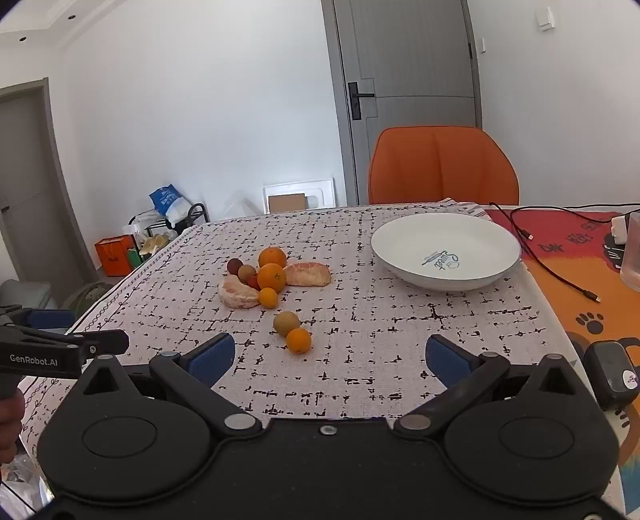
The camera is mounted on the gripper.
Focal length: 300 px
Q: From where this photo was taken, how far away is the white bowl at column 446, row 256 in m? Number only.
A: 0.40
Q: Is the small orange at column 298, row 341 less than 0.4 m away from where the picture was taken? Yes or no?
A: yes
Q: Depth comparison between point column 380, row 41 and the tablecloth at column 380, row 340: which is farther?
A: point column 380, row 41
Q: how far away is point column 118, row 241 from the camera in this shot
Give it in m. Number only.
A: 2.03
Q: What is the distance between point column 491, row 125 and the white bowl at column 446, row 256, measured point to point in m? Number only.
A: 1.47
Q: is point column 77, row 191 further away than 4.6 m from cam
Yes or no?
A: no
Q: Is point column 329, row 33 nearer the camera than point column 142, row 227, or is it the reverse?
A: point column 329, row 33
